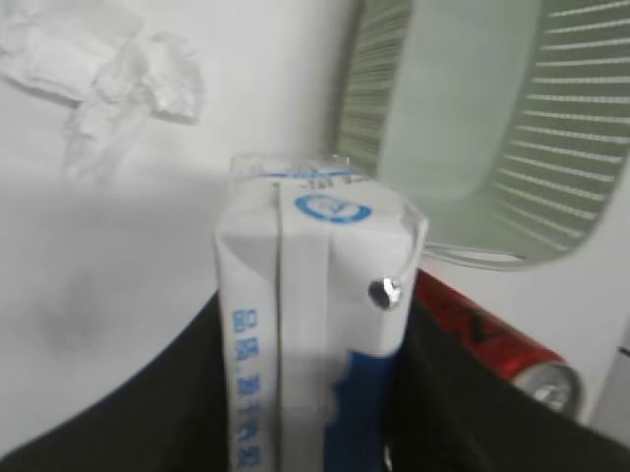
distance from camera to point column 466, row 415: 2.6 inches
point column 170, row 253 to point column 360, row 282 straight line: 8.9 inches
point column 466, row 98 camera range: 12.6 inches
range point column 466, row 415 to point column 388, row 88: 6.7 inches
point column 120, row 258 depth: 11.0 inches
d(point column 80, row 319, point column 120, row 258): 1.7 inches
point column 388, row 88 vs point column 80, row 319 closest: point column 388, row 88
